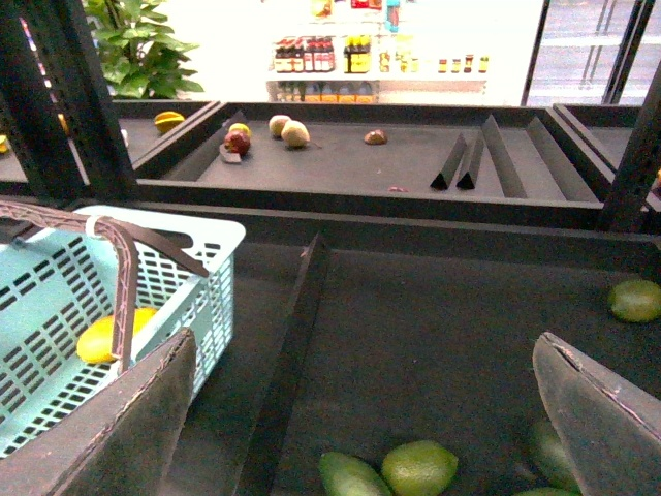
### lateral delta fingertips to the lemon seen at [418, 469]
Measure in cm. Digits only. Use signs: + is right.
8.3

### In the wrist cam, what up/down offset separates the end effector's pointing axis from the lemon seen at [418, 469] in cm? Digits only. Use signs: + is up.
-33.8

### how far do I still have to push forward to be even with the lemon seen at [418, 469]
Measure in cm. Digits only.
18.0

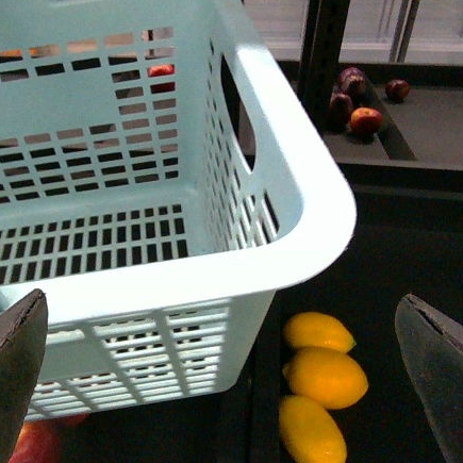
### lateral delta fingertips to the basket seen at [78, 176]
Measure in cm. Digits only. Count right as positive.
-11.5

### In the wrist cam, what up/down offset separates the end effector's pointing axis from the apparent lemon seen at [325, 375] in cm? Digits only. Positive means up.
-33.0

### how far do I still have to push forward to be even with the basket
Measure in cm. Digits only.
30.1

